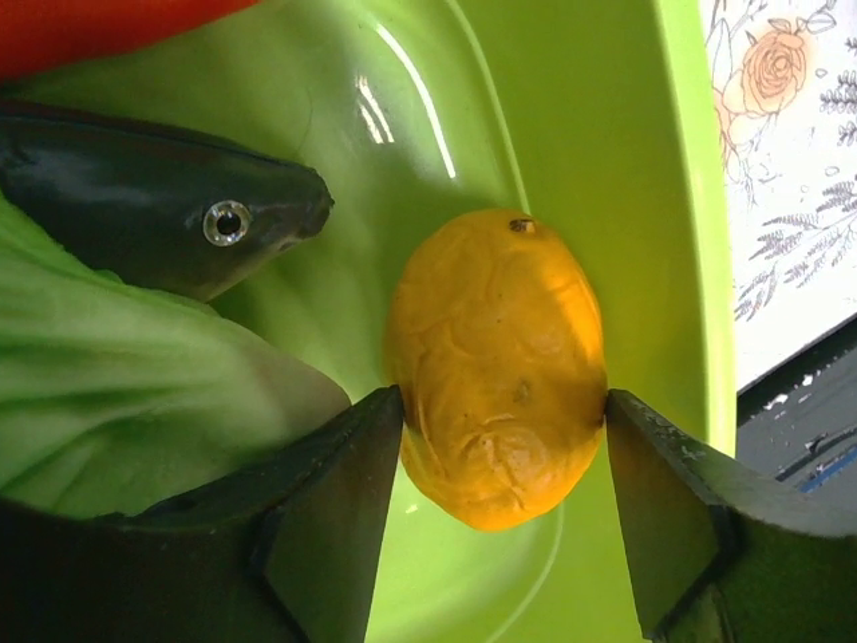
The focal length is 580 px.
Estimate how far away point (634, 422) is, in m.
0.116
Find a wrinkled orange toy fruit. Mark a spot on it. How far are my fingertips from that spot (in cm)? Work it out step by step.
Where the fingertips would meet: at (501, 400), depth ≈ 14.9 cm
Wrinkled orange toy fruit: at (493, 327), depth ≈ 12.9 cm
Ahead = object depth − fingertip depth = 12.9 − 14.9 = -2.0 cm
Right of the fingertips ≈ -0.2 cm
Down from the fingertips ≈ -1.9 cm
Straight-line distance = √(ahead² + right² + down²) = √((-2.0)² + (-0.2)² + (-1.9)²) = 2.8 cm
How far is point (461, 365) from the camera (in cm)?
13.0
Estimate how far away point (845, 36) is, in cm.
19.8
